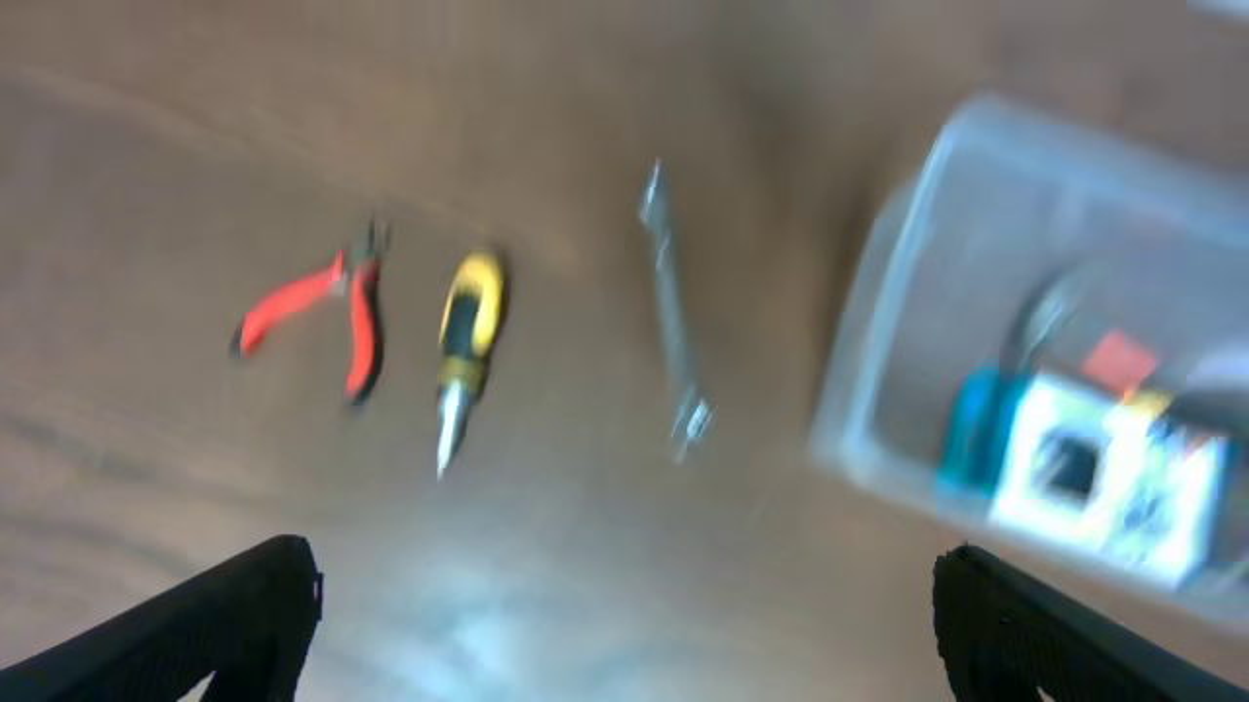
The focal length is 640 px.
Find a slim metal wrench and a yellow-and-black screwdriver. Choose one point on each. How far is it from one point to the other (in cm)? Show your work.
Slim metal wrench: at (674, 340), depth ~ 38.0 cm
Yellow-and-black screwdriver: at (465, 322), depth ~ 35.1 cm
Difference in the image plane ~ 11.8 cm
Depth difference = 38.0 - 35.1 = 2.9 cm
Distance = sqrt(difference in the image plane**2 + depth difference**2) = sqrt(11.8**2 + 2.9**2) = 12.2 cm
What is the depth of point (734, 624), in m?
0.361
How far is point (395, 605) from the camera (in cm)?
35.3
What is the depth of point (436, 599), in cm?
35.5
